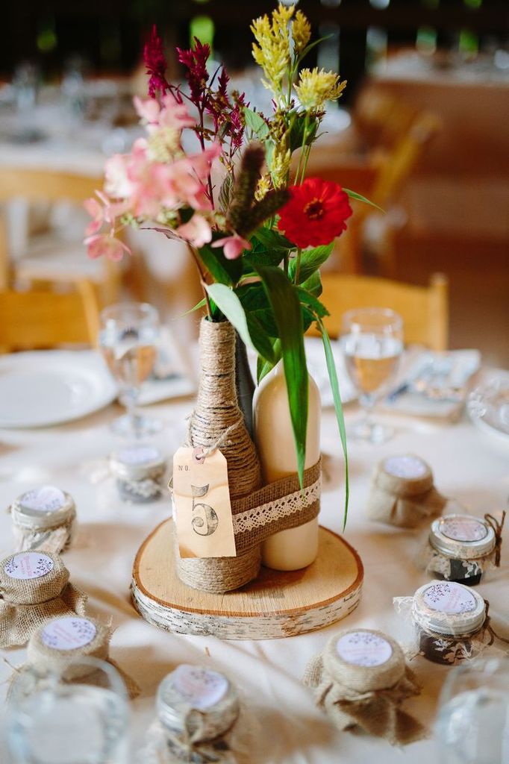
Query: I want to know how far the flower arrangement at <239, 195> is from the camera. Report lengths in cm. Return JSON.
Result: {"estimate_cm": 107.9}
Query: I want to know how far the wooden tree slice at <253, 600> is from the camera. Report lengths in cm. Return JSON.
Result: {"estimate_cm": 122.6}
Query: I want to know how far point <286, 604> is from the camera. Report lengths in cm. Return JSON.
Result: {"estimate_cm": 122.1}
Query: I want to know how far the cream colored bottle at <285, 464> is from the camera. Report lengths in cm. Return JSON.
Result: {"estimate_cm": 124.0}
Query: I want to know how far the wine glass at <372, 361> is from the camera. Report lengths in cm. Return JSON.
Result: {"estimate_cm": 153.2}
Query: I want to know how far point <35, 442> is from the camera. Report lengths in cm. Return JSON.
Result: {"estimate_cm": 157.3}
